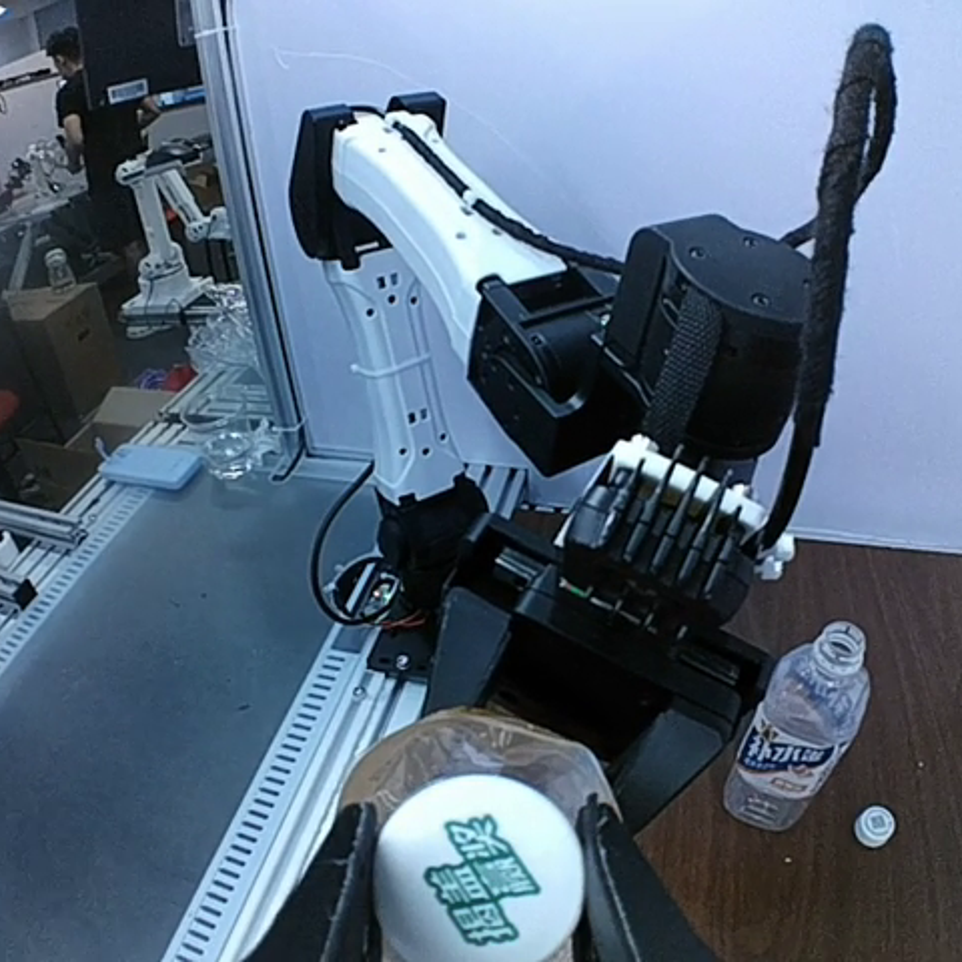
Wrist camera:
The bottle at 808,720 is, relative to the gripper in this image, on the right.
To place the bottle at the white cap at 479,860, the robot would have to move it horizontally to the left in the image.
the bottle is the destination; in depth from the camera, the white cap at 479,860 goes farther
